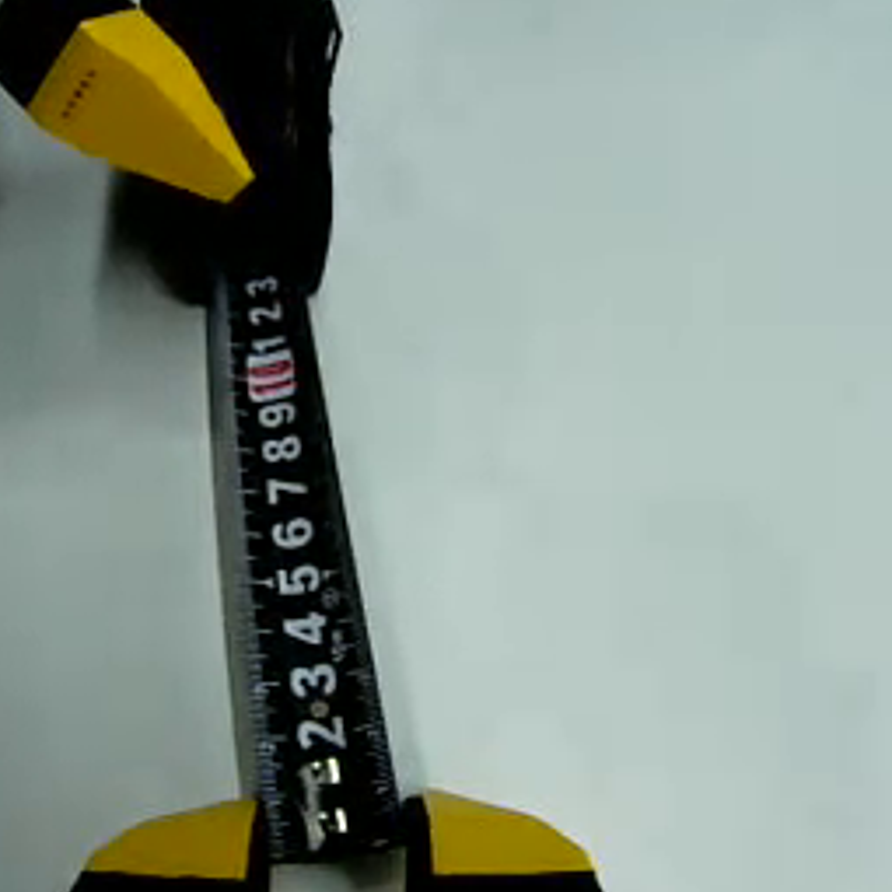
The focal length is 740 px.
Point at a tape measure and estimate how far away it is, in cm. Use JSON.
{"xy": [299, 627], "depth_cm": 12.2}
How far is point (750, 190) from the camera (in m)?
0.226
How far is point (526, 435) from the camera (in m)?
0.169
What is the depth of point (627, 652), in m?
0.139
